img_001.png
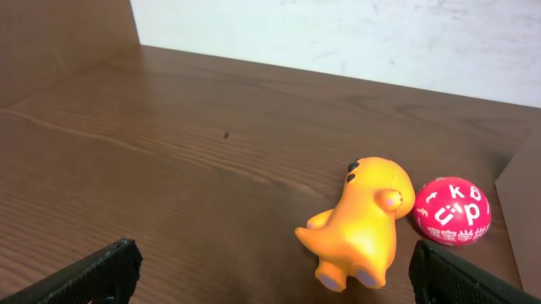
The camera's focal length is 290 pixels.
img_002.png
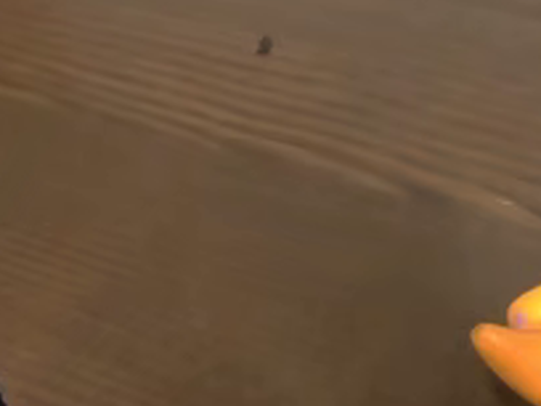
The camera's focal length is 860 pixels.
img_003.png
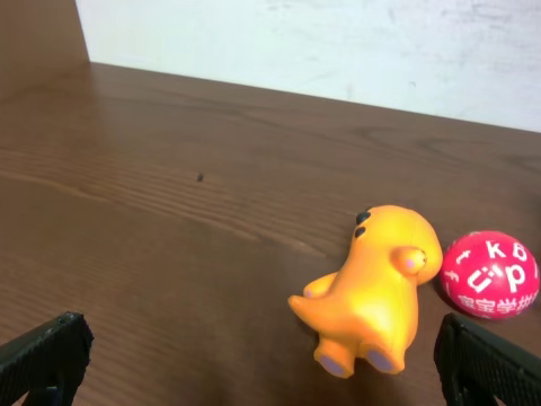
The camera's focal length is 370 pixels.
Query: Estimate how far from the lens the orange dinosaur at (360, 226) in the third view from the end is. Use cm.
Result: Close to 21.5 cm.
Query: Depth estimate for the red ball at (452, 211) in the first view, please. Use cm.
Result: Roughly 24.5 cm.
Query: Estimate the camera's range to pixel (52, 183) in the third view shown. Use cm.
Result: About 38.4 cm from the camera.
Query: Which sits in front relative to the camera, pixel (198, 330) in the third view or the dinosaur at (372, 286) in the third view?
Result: It's the dinosaur at (372, 286) in the third view.
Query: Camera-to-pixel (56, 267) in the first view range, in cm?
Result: Depth: 24.4 cm.
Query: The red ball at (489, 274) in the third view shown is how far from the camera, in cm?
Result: I'd say 25.1 cm.
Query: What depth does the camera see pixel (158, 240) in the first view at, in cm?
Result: Somewhere near 27.0 cm.
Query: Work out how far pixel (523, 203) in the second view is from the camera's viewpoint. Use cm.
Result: I'd estimate 32.6 cm.
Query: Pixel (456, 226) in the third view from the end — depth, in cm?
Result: Its depth is about 24.6 cm.
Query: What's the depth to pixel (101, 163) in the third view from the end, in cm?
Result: About 35.3 cm.
